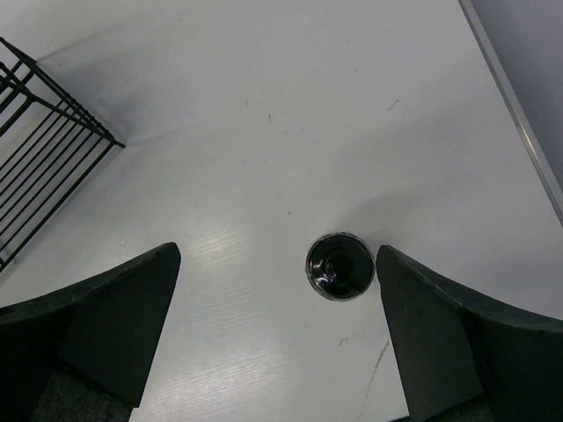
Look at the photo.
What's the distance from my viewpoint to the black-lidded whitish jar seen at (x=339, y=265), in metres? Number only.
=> 0.282
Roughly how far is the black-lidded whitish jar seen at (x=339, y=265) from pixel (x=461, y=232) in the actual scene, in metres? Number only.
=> 0.183
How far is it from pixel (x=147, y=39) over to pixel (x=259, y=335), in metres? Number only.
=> 0.408
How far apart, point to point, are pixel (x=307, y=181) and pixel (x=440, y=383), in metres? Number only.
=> 0.334
